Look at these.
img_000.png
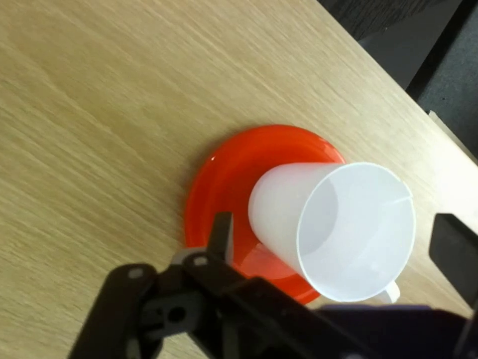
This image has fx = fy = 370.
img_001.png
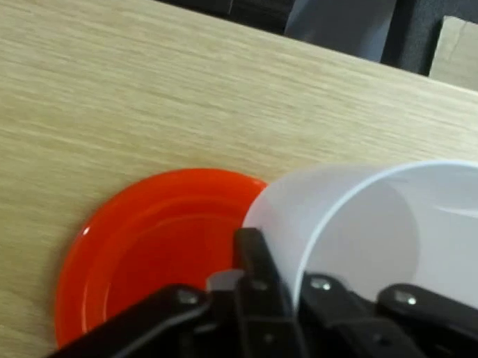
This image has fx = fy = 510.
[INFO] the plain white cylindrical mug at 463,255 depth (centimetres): 19.3
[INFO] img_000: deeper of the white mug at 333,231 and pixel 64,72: white mug at 333,231
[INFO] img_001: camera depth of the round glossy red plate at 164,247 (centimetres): 23.4
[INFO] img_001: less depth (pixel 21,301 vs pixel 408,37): pixel 21,301
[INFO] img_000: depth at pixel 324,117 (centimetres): 27.0
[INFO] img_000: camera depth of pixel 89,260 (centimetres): 23.1
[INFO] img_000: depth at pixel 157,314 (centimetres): 11.1
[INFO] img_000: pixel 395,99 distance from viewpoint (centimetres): 28.8
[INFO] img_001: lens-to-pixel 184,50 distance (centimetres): 24.4
